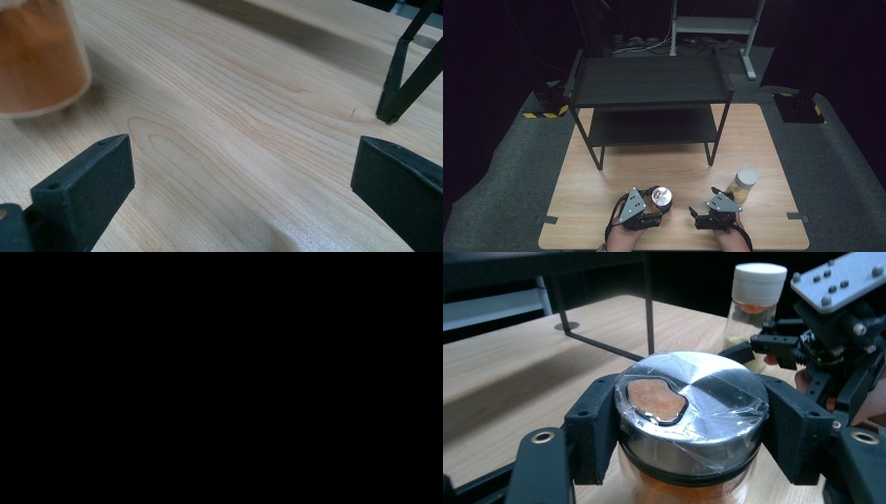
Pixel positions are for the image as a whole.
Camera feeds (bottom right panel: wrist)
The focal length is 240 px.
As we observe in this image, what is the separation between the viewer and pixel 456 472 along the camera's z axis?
0.625 ft

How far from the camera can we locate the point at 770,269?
25.0cm

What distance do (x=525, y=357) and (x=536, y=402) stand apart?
123 millimetres

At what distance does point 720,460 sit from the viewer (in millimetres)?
70

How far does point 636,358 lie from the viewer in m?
0.374

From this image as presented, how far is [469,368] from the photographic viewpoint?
0.323 meters

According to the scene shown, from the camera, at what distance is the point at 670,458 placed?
70 mm

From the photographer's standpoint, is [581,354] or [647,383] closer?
[647,383]

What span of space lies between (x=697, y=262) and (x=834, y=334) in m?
1.006

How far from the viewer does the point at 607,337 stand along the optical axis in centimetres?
43.9

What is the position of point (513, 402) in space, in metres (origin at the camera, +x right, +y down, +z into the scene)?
(-0.173, 0.028, 0.269)

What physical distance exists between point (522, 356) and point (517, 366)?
0.032 m

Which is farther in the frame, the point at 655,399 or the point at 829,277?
the point at 829,277

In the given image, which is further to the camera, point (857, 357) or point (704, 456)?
point (857, 357)

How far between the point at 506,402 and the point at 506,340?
0.192 metres

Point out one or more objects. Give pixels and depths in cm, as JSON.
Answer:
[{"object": "silver lid", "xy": [692, 406], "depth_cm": 8.0}]

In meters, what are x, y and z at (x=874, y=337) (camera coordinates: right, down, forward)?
(0.126, -0.024, 0.142)

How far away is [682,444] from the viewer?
6.8cm
